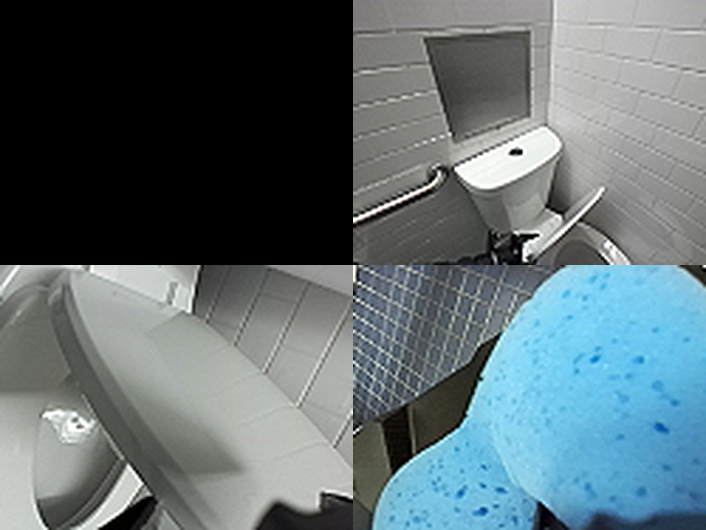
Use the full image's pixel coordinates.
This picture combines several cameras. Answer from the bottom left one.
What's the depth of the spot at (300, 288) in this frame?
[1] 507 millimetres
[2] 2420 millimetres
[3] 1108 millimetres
1
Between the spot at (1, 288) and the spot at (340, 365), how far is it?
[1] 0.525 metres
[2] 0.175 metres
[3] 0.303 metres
1
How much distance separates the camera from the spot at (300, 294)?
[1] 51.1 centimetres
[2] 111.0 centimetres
1
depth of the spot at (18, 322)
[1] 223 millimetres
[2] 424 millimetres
1
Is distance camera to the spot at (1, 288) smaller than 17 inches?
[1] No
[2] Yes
2
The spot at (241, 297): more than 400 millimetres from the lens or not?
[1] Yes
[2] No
1
